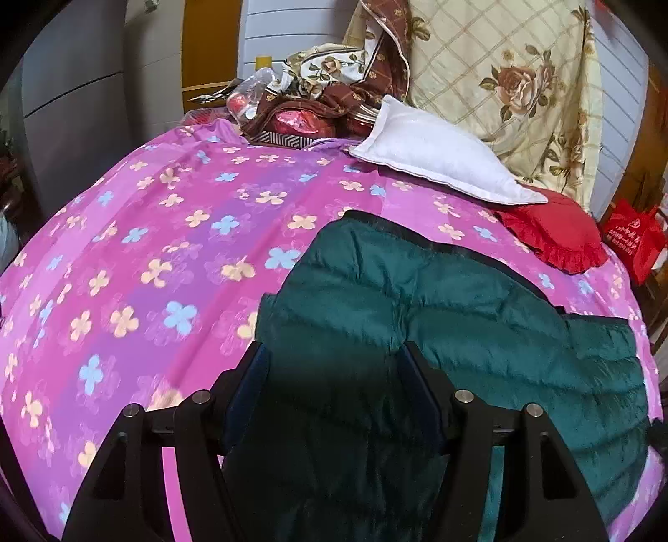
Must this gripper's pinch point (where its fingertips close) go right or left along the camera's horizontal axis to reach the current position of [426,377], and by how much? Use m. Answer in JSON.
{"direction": "right", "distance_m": 0.035}

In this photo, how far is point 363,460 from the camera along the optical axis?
0.298 ft

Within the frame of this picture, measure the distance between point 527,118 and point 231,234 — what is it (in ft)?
2.958

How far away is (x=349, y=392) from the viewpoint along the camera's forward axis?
0.111 meters

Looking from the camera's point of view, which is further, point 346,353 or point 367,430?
point 346,353

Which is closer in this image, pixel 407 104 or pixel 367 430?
pixel 367 430

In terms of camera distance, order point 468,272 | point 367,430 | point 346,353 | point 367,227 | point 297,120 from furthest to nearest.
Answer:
point 297,120 → point 367,227 → point 468,272 → point 346,353 → point 367,430

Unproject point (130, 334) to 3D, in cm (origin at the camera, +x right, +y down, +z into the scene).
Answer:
(-20.2, 5.4, 19.1)

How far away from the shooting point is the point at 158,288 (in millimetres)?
233

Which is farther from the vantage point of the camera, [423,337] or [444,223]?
[444,223]

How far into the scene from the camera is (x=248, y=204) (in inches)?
13.87

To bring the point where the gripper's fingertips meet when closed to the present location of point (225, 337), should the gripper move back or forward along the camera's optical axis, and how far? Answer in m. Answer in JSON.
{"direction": "forward", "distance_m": 0.079}

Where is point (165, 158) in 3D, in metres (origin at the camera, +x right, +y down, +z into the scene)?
(-0.362, -0.260, 0.417)

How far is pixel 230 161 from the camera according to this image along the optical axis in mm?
465

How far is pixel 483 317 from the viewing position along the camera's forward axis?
133mm

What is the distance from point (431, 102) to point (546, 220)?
1.777 feet

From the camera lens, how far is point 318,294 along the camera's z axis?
14.7 cm

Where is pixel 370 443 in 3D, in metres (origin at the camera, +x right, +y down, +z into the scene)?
(0.016, 0.073, 0.096)

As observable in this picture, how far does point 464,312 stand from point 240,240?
25.8cm

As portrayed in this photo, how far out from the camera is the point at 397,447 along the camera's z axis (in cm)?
9.4

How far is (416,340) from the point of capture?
0.420 feet

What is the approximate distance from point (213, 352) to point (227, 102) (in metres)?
0.793

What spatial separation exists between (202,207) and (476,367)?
15.22 inches

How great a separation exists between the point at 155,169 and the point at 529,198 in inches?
29.96

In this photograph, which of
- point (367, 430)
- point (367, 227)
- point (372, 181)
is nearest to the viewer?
point (367, 430)

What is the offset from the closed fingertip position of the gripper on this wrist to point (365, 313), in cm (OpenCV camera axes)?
(1.7, -1.6, 0.9)

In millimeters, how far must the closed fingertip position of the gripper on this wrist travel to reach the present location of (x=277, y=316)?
37
